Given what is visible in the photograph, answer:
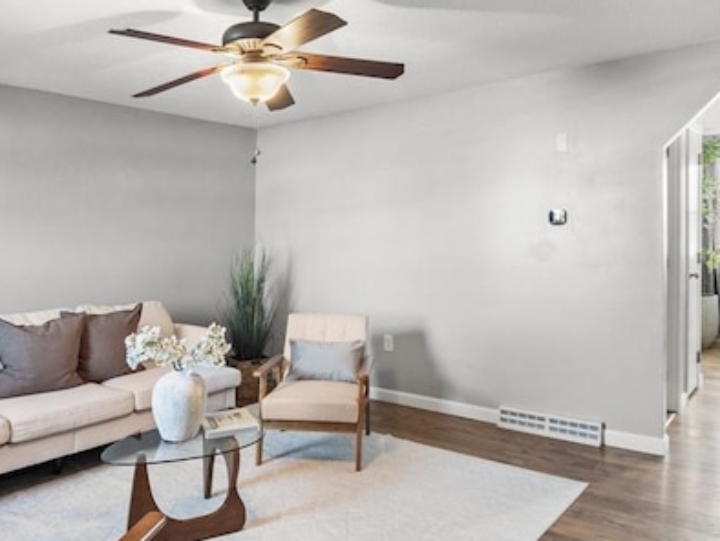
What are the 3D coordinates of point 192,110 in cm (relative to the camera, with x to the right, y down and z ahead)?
(-143, -136, 502)

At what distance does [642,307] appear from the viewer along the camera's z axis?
3.85 metres

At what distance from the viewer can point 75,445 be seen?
131 inches

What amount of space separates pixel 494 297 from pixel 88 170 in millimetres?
3248

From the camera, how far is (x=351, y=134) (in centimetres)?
519

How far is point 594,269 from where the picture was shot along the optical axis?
402cm

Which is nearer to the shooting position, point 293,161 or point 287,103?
point 287,103

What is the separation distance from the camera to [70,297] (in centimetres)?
446

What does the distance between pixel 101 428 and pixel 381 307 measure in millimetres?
2439

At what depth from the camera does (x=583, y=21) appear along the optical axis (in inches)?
124

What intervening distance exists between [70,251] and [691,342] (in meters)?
5.13

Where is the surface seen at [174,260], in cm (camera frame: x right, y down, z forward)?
(-164, -9, 518)

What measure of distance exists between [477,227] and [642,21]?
1777 millimetres

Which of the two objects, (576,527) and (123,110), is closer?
(576,527)

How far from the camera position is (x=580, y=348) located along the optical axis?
4.09 metres

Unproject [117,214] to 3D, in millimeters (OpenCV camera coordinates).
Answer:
(-1966, -454, 4751)

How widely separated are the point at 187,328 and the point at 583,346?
2.83m

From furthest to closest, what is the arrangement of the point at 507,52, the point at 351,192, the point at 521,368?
the point at 351,192 → the point at 521,368 → the point at 507,52

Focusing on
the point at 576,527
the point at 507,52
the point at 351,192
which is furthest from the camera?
the point at 351,192

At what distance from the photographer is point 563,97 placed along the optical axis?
4.11 m

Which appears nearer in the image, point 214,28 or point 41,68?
point 214,28

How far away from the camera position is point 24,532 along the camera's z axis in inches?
107

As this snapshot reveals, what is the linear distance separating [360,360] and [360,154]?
1.97 meters
